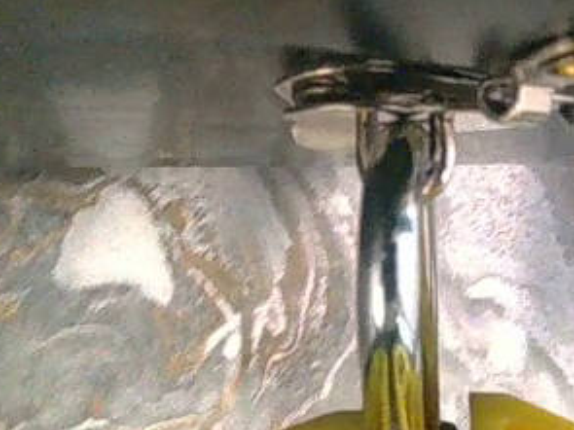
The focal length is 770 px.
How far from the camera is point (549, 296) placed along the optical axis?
244mm

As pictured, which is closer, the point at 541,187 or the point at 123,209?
the point at 123,209

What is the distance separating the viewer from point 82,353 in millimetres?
122

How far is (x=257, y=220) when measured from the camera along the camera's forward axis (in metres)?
0.15

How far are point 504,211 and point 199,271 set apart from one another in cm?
11.9

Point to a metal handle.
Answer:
[392, 269]

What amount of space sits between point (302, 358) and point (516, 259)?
99mm

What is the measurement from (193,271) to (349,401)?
5.0cm

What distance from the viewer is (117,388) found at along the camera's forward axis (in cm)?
12.6

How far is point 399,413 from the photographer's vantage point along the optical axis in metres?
0.07

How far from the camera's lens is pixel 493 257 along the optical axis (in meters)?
0.22

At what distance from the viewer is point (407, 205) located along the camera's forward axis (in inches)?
2.62

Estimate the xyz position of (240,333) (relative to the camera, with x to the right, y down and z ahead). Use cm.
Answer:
(-0.8, 2.2, 14.5)

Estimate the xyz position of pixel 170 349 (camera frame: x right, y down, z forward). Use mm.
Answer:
(-19, 22, 134)

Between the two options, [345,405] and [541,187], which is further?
[541,187]

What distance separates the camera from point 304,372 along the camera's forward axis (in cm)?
15.7

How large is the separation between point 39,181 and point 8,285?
0.050 ft

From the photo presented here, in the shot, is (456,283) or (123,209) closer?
(123,209)
